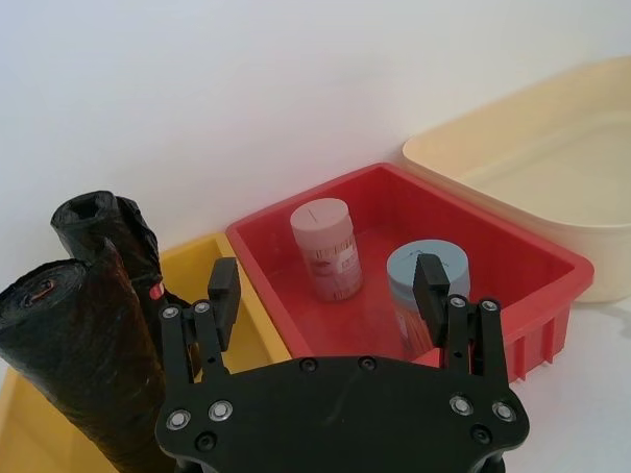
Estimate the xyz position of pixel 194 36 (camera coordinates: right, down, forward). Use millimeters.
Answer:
(-97, -160, 326)

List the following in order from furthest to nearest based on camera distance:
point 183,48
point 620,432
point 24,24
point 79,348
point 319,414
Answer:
point 183,48 → point 24,24 → point 620,432 → point 79,348 → point 319,414

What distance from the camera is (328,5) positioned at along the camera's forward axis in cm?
37.2

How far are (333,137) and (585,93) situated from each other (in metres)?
0.394

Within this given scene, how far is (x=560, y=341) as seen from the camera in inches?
10.95

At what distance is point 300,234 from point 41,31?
23.4cm

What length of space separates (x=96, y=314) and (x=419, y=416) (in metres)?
0.151

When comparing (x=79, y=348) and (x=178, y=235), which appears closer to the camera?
(x=79, y=348)

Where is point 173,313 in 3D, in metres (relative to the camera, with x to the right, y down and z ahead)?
(-0.051, 0.028, 0.148)

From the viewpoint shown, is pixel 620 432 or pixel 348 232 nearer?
pixel 620 432

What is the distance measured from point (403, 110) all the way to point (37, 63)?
33.6 cm

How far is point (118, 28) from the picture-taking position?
0.983 feet

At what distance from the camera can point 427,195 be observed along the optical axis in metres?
0.378

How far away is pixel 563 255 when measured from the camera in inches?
10.25

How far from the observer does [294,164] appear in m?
0.405

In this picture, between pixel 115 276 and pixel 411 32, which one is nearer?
pixel 115 276

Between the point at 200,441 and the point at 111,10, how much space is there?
31.3 centimetres

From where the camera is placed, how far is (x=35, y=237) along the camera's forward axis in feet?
1.028

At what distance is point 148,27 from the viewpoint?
0.309 metres

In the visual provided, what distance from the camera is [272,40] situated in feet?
1.172

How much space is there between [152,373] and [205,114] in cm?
22.0

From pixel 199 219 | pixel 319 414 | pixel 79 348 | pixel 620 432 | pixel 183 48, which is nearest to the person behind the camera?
pixel 319 414

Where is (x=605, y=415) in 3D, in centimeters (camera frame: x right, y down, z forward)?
(17.7, 10.9, 24.8)
